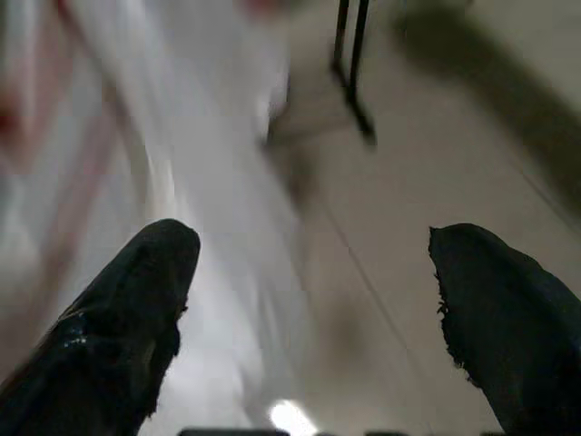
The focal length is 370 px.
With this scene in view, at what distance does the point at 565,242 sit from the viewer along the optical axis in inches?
36.39

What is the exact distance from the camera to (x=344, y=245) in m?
0.94

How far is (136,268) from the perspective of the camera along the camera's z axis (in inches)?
2.90

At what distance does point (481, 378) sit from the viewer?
73mm

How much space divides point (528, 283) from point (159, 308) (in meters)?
0.07

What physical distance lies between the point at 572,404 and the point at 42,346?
0.09 metres

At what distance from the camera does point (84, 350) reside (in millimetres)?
59

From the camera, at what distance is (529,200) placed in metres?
0.96

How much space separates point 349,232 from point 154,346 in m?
0.90

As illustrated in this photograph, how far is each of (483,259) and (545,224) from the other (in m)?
1.06

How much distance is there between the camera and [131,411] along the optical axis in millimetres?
65

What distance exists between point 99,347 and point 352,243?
907 mm

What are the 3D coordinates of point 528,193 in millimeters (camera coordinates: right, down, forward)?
(636, -51, 969)

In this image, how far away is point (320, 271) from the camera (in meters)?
0.93

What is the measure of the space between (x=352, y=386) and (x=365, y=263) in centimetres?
29.1

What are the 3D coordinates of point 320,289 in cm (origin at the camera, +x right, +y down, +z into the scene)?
(7.4, 19.3, 91.6)

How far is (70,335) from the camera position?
59mm

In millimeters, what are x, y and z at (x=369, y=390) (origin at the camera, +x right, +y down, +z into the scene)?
(183, 414, 846)
